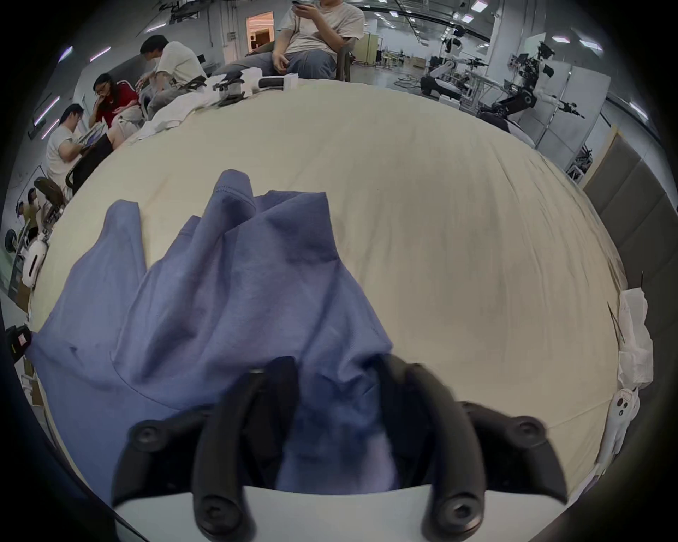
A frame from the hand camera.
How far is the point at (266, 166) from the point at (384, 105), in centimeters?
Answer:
They're about 32.2 cm apart.
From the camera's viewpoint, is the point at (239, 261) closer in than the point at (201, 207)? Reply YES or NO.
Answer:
YES.
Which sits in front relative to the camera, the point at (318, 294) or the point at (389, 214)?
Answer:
It's the point at (318, 294).
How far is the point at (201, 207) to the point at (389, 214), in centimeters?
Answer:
Roughly 17.0 cm in a straight line.
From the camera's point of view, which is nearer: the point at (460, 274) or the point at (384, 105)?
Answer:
Should be the point at (460, 274).
